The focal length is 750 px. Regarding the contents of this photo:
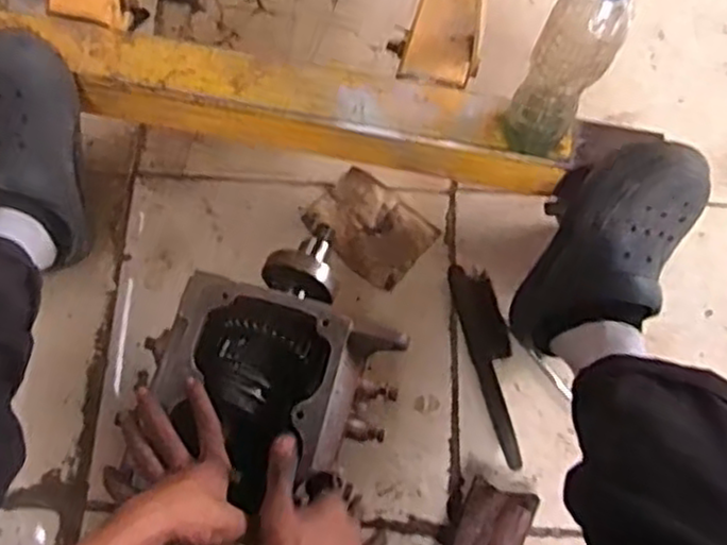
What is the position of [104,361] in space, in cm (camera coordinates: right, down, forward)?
(-29.9, 10.3, 84.4)

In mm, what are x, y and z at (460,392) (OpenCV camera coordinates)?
(109, 137, 864)

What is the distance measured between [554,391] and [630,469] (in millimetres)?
312

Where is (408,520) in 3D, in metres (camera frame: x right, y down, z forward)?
(0.047, 0.267, 0.812)

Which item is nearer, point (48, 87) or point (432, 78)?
point (48, 87)

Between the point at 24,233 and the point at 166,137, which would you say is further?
the point at 166,137

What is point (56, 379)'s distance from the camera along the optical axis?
82.9 cm

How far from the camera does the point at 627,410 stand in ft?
2.03

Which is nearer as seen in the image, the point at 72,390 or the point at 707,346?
the point at 72,390

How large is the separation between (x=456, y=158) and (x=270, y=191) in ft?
0.81

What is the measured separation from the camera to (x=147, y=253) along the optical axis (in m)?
0.90

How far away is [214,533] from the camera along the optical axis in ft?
1.69

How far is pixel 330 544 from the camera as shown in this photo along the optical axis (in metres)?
0.54

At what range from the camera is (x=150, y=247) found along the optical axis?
899 mm

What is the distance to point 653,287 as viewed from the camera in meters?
0.79

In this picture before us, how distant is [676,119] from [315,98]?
0.50 metres

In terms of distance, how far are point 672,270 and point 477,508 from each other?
0.39m

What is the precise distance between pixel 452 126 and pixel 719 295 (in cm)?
40.5

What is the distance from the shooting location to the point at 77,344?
0.84 m

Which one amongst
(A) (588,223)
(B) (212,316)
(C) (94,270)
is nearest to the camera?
(B) (212,316)

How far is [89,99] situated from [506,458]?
0.60m

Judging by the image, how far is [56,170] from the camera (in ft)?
2.56

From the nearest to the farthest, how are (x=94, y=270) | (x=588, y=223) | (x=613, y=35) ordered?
(x=613, y=35) → (x=588, y=223) → (x=94, y=270)
